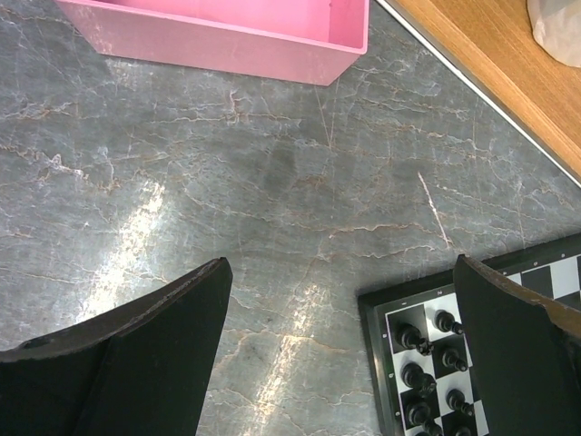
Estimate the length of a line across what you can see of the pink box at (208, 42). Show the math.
True size ≈ 15.5 cm
Endpoints: (89, 42), (366, 42)
Size in pixels = 366 - 89 = 277 px
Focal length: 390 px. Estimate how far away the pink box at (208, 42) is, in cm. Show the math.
Depth = focal length * true size / size in pixels = 390 * 15.5 / 277 = 21.8 cm
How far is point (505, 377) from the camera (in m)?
0.10
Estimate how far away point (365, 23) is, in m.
0.21
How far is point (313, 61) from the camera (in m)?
0.23
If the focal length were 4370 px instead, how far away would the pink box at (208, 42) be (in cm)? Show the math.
Depth = focal length * true size / size in pixels = 4370 * 15.5 / 277 = 244.5 cm
